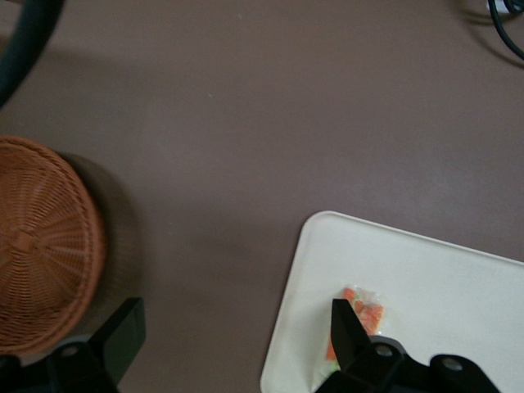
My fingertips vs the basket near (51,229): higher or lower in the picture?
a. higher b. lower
b. lower
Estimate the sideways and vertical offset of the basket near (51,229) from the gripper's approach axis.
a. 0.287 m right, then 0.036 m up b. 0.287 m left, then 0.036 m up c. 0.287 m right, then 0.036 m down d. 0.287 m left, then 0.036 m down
d. 0.287 m left, then 0.036 m down
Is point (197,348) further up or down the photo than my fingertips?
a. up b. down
b. down
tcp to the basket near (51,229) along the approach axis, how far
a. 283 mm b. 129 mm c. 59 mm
a. 283 mm
